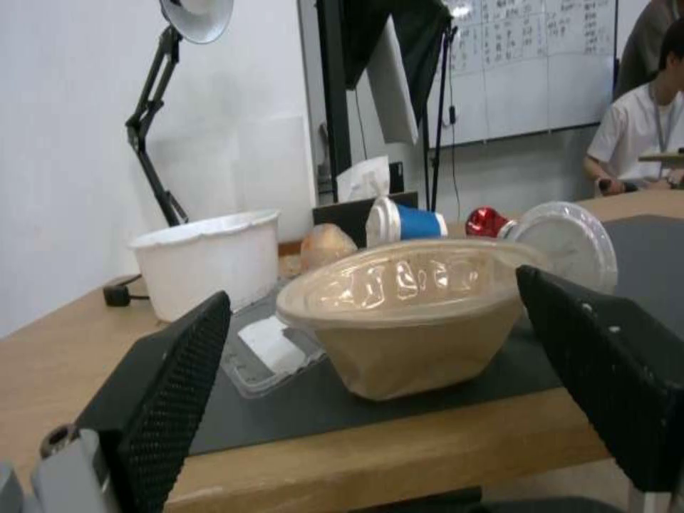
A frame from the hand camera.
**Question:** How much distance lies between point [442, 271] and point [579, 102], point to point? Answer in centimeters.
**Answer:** Looks like 294.9 centimeters.

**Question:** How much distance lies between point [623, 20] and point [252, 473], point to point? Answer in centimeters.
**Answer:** Looks like 342.0 centimeters.

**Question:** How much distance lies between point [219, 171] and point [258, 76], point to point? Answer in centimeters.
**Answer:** Looks like 18.7 centimeters.

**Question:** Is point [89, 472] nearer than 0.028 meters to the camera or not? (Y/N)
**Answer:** N

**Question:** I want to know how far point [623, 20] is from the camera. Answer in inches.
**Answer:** It's about 98.9 inches away.

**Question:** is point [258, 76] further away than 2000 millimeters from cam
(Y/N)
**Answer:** N

